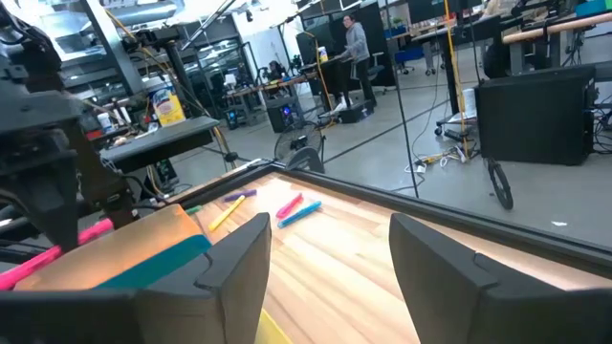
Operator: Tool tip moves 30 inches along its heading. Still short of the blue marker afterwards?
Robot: No.
